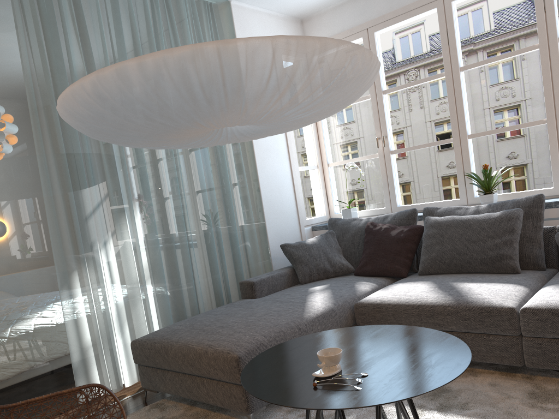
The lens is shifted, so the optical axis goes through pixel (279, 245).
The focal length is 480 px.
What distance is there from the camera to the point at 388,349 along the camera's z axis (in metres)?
1.85

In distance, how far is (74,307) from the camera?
2879mm

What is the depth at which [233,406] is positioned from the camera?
2390 millimetres

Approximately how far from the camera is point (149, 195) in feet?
10.9

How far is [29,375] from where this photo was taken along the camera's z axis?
267cm

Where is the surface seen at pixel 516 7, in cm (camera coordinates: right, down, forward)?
(2506, -2526, 5112)

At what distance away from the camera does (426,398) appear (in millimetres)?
2419

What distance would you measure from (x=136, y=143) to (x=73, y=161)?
903 millimetres

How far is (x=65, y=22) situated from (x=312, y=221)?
2.61 meters

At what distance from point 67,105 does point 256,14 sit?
2.84 meters

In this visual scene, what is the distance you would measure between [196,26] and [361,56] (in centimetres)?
227

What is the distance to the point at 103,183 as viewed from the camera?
10.0 feet

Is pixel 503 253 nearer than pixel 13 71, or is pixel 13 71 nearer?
pixel 13 71

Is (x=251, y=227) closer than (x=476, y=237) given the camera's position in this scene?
No

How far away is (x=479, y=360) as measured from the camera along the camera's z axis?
2.53m

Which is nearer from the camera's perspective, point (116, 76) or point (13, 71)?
point (116, 76)

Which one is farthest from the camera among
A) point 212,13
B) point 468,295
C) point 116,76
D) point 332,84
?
point 212,13

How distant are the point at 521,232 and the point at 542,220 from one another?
0.15 metres

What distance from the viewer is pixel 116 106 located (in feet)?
5.83

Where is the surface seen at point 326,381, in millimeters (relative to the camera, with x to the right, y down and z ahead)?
(158, 458, 1635)

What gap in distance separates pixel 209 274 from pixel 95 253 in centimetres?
93

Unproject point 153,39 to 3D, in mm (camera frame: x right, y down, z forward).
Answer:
(-887, -1459, 3405)

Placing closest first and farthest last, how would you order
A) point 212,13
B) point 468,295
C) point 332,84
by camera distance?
point 332,84 < point 468,295 < point 212,13
